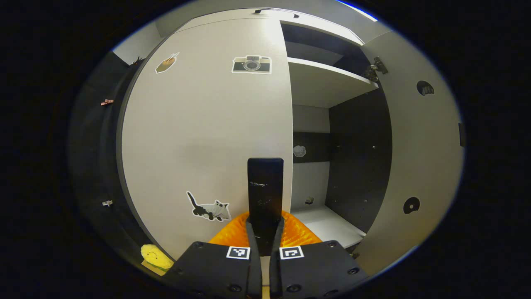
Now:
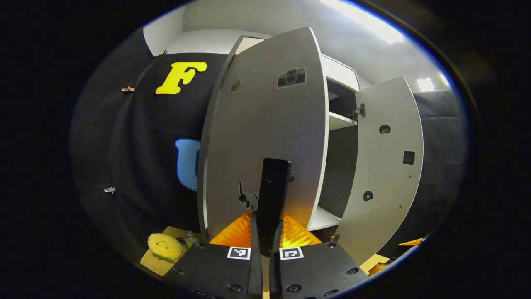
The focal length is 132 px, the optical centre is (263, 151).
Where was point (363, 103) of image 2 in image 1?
[377, 56]
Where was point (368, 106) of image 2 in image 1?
[385, 59]
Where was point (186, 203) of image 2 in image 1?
hidden
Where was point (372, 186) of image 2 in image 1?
[415, 188]
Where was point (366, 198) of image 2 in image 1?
[407, 209]
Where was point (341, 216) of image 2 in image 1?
[366, 230]
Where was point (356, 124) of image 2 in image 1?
[378, 87]
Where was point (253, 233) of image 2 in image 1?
on the gripper
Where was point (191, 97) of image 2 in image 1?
hidden
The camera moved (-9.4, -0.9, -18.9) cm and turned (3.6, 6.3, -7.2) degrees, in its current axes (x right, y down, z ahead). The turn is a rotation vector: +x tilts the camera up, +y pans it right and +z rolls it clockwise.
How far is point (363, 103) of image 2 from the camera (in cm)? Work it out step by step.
In image 1: (377, 56)
Lens distortion: too large to triangulate
Depth ≈ 36.1 cm
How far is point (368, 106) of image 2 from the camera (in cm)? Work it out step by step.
In image 1: (385, 59)
Lens distortion: too large to triangulate
Depth ≈ 33.9 cm
